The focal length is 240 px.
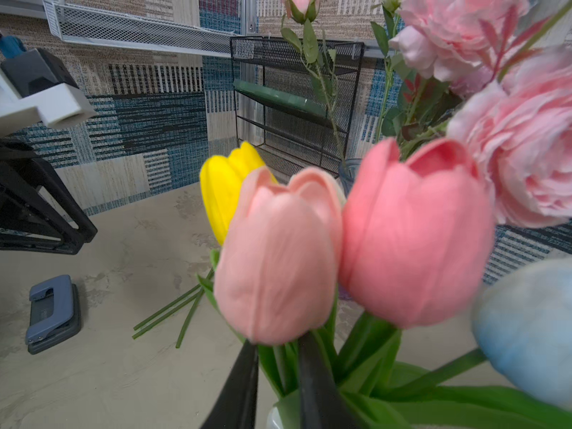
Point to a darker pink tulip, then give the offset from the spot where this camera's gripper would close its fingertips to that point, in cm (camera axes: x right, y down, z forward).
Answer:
(412,238), offset (3.0, -4.5, -4.1)

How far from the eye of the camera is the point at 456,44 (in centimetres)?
15.9

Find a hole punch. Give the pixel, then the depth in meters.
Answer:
(51, 315), 0.351 meters

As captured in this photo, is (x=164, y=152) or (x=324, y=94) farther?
(x=164, y=152)

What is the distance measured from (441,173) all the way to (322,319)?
4.2 centimetres

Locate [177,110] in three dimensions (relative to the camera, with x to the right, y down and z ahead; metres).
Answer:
(-0.319, -0.286, 0.697)

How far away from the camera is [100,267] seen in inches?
17.95

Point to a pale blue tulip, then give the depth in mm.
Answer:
(552, 335), 68 mm

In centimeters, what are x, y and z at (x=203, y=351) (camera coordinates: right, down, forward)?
(-12.2, 18.8, 35.2)

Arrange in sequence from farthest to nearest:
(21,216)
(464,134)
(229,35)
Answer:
1. (229,35)
2. (21,216)
3. (464,134)

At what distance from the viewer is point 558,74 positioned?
4.07 inches

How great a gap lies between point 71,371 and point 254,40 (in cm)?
78.0

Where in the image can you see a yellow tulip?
(223, 190)

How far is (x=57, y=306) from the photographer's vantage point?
0.349 meters

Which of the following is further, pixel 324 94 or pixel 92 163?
pixel 92 163

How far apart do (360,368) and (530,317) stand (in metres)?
0.059

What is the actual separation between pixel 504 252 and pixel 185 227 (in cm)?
71.7

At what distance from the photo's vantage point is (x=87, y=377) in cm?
30.9

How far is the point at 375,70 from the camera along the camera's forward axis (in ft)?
1.856

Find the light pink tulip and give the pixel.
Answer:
[275, 260]

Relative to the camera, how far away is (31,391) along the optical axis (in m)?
0.291

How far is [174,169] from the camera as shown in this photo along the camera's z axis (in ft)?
2.485
